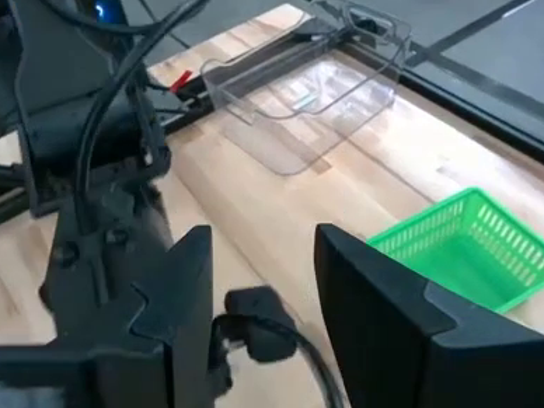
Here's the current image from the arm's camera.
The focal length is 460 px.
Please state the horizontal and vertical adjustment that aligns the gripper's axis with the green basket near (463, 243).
23.3 centimeters right / 18.2 centimeters down

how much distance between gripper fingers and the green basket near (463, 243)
about 43.9 centimeters

